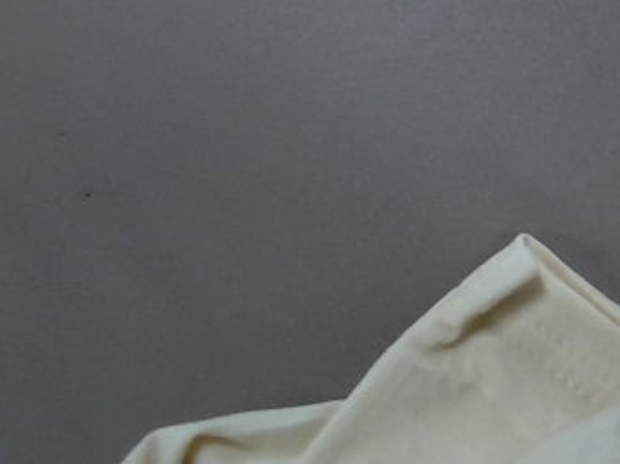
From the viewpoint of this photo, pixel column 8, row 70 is 26.8 centimetres away.
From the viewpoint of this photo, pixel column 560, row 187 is 21.7 centimetres away.
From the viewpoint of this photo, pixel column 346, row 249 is 23.1 centimetres away.
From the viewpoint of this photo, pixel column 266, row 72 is 24.5 centimetres away.
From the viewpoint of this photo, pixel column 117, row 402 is 24.3 centimetres away.
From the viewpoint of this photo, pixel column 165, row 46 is 25.5 centimetres away.
